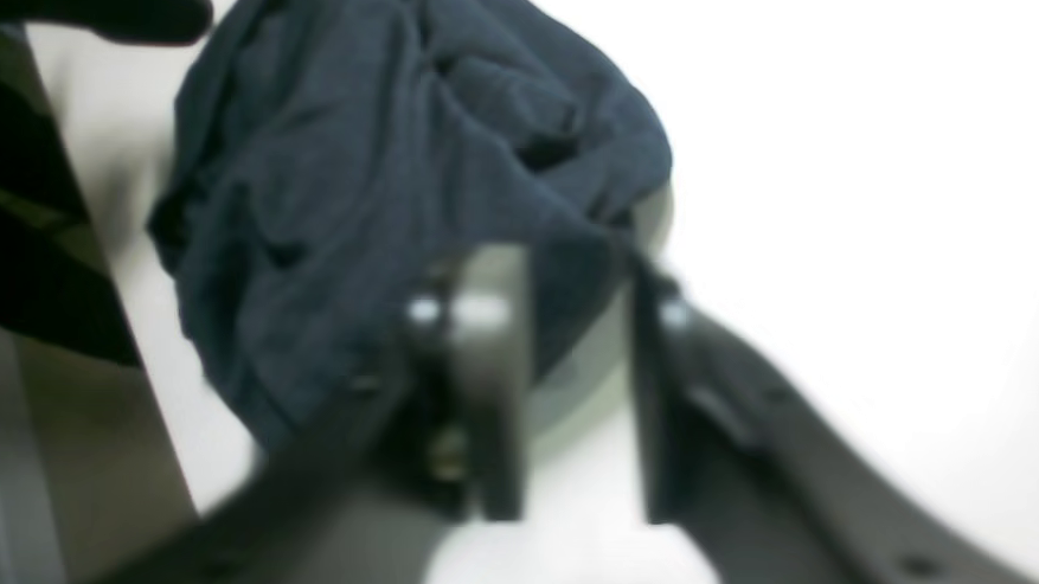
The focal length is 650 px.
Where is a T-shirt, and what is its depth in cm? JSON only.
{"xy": [382, 156], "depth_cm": 18.0}
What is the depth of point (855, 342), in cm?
18.9
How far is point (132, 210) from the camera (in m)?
0.320
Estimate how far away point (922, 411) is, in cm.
18.0
